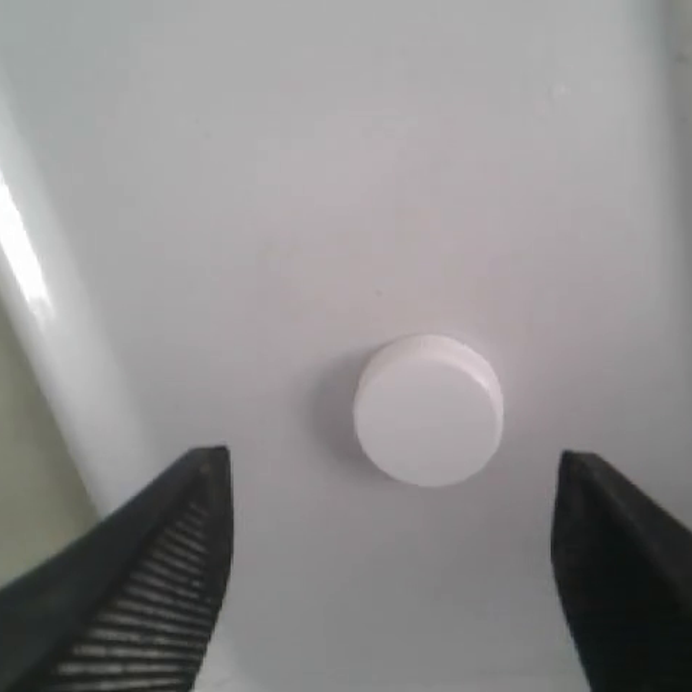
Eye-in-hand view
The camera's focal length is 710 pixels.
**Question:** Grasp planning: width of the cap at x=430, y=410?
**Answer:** 3.9cm

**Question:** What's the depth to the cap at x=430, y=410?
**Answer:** 18.1cm

